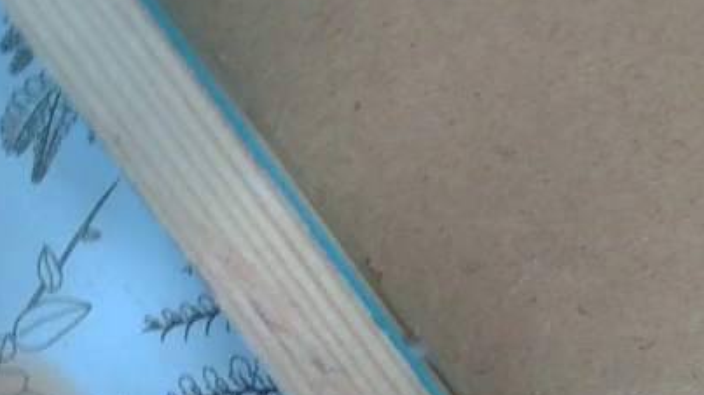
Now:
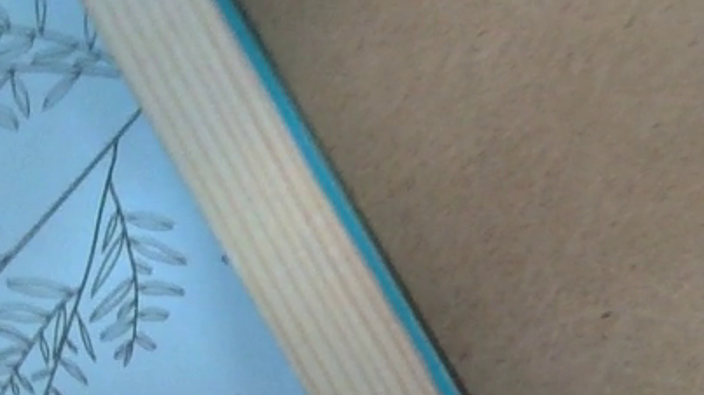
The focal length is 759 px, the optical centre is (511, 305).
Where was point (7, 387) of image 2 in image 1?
out of view
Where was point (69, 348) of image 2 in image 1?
out of view
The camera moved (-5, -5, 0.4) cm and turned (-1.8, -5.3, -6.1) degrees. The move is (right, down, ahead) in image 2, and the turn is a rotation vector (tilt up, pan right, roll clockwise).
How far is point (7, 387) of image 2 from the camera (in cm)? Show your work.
Match in image 1: out of view, so can't triangulate
Estimated depth ≈ 11.6 cm
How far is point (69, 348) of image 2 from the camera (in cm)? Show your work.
Match in image 1: out of view, so can't triangulate
Estimated depth ≈ 11.5 cm
